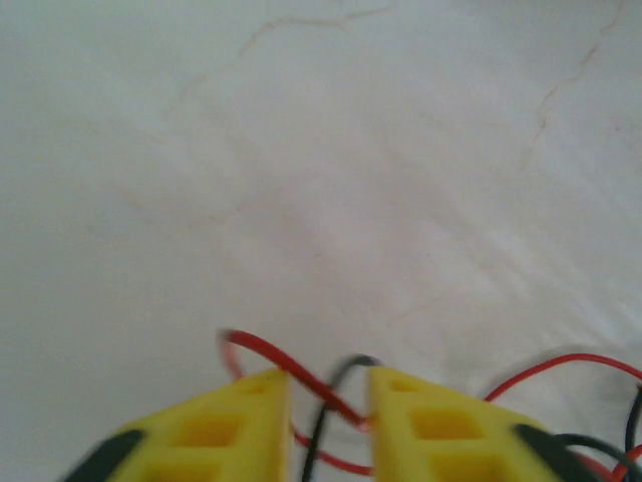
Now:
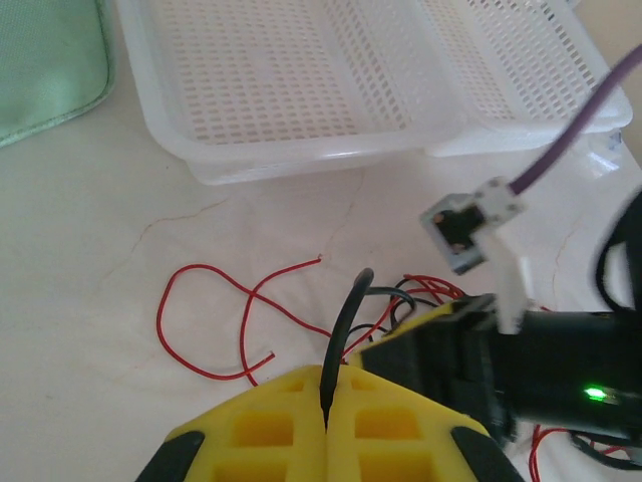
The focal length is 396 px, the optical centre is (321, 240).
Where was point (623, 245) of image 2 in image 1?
moved
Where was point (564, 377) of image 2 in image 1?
moved
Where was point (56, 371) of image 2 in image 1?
[104, 193]
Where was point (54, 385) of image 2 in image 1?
[97, 211]
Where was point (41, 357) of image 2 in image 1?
[88, 170]
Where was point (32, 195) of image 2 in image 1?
out of view
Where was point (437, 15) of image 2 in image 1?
out of view
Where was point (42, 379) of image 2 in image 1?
[84, 199]
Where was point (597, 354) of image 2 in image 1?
moved
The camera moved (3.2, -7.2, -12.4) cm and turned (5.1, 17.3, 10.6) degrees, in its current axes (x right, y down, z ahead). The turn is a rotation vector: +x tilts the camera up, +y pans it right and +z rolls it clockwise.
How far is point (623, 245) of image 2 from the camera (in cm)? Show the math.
Same point in image 1: it moved, so can't triangulate
Depth by eye ≈ 13.4 cm
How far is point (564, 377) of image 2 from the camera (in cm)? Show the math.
Same point in image 1: it moved, so can't triangulate
Depth by eye ≈ 17.4 cm
